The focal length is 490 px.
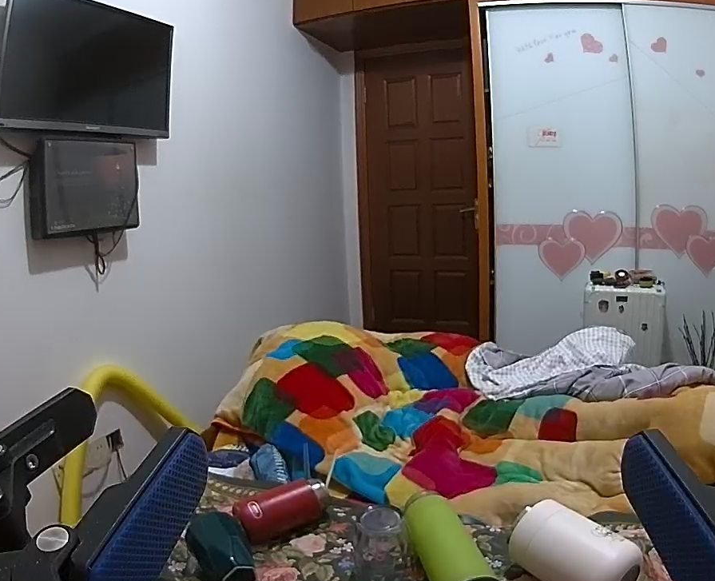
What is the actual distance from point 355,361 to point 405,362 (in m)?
0.157

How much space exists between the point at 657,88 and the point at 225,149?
6.726ft

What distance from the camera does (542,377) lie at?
1165 millimetres

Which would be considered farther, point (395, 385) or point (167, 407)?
point (167, 407)

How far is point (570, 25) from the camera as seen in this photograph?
2021mm

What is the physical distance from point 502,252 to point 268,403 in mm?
1641

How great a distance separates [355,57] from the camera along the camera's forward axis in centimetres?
311.9

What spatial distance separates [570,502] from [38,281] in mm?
1487

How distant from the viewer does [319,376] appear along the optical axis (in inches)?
44.60

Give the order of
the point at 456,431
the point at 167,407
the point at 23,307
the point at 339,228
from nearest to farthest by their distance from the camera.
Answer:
the point at 456,431 → the point at 23,307 → the point at 167,407 → the point at 339,228

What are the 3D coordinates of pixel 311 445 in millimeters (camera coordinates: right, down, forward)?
(-96, 306, 946)

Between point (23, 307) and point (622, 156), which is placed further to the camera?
point (622, 156)

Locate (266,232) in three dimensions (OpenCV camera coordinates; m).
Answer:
(-0.463, -0.294, 2.467)

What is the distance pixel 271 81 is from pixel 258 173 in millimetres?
520

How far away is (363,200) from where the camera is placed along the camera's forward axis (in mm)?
3270

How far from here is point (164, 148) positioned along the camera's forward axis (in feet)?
5.773

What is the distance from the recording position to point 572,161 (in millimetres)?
2153

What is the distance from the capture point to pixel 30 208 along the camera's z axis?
1.230m

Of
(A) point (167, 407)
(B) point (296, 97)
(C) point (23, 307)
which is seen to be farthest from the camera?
(B) point (296, 97)

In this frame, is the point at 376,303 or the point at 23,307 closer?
the point at 23,307

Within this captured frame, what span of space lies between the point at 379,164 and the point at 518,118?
1.147 meters

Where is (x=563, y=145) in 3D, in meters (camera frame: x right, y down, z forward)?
(0.976, -0.702, 2.155)

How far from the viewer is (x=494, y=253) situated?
93.83 inches
